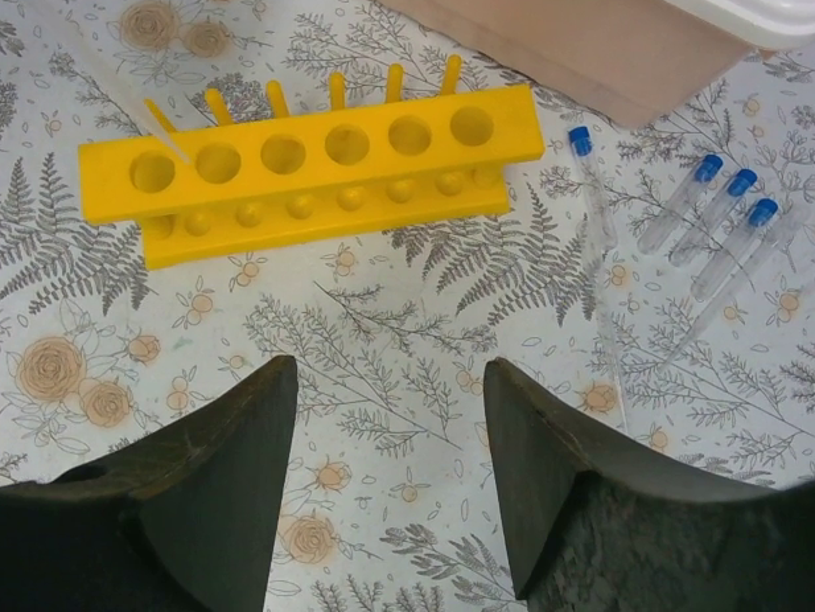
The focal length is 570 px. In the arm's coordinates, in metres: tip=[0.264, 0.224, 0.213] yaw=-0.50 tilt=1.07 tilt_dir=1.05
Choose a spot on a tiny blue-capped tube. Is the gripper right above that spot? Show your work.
Tiny blue-capped tube: pixel (684, 196)
Where the gripper would land: (381, 397)
Error right in the picture ~ 0.205 m
Error up in the picture ~ 0.134 m
Picture right, in the arm's axes = (cos(yaw), sin(yaw)) = (cos(-0.50), sin(-0.50)) = (0.878, -0.479)
Picture up, in the arm's axes = (-sin(yaw), cos(yaw)) = (0.479, 0.878)
Move = error right * picture right + error up * picture up = 0.205 * (0.878, -0.479) + 0.134 * (0.479, 0.878) = (0.244, 0.019) m
Target = tip + move = (0.264, 0.224) + (0.244, 0.019) = (0.508, 0.243) m
Length of the move = sqrt(0.244**2 + 0.019**2) = 0.245 m
Lined up (within 0.02 m)? 0.245 >= 0.02, so no
